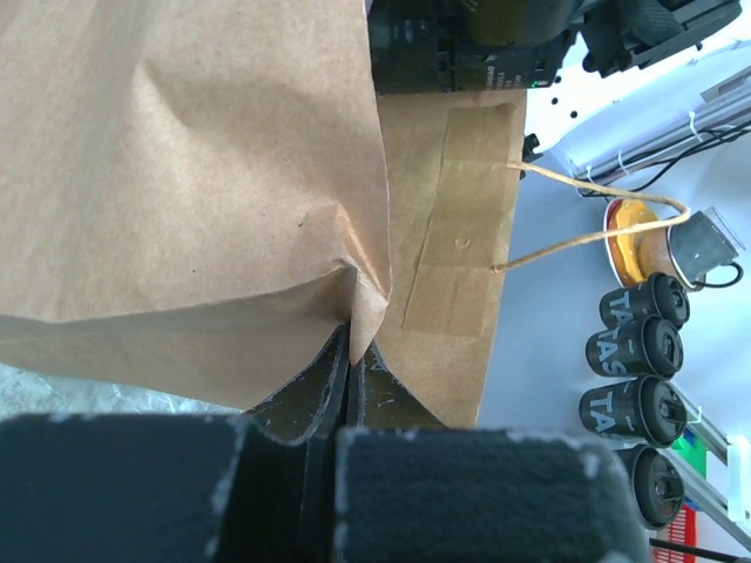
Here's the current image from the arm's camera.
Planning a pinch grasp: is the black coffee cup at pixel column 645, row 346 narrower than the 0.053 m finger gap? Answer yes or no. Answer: No
